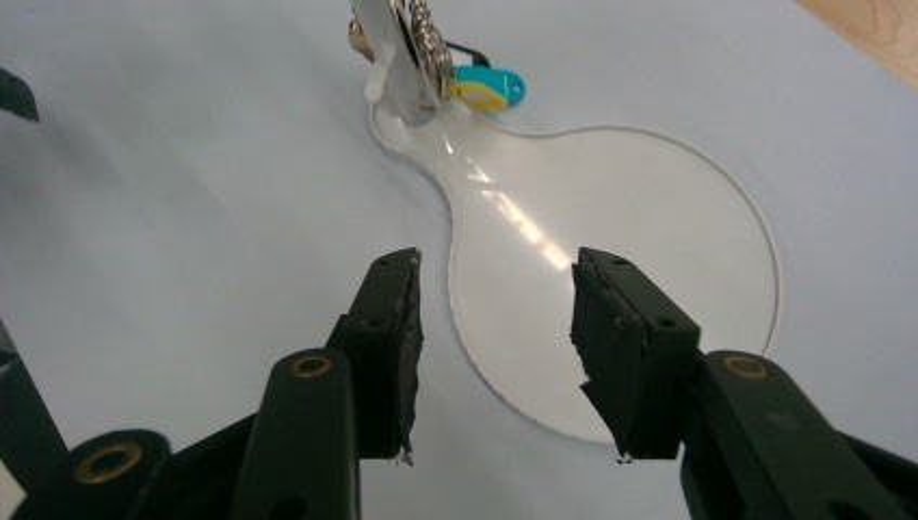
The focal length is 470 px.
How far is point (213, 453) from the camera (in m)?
0.06
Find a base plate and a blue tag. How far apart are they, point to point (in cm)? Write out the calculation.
Base plate: pixel (650, 217), depth: about 26.1 cm
Blue tag: pixel (492, 83), depth: about 27.6 cm
Gap in the image plane: about 11.8 cm
Depth gap = 27.6 - 26.1 = 1.5 cm
Straight-line distance = sqrt(gap in the image plane^2 + depth gap^2) = sqrt(11.8^2 + 1.5^2) = 11.9 cm
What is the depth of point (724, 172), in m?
0.26
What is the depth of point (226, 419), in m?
0.27
